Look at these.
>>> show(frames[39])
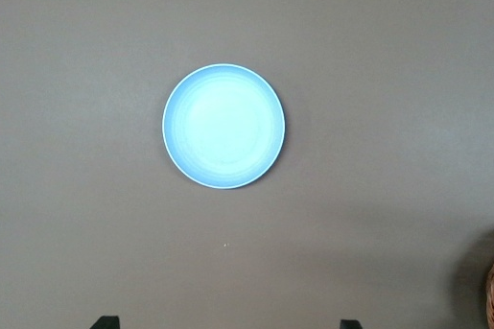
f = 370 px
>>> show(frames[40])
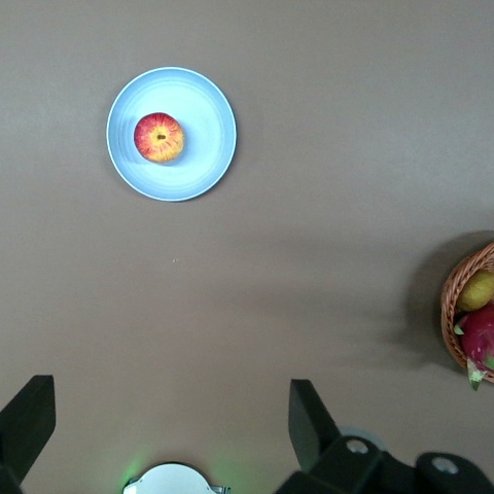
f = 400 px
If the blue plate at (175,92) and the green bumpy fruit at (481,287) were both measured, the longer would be the blue plate.
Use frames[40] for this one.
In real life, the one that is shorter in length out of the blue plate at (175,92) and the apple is the apple.
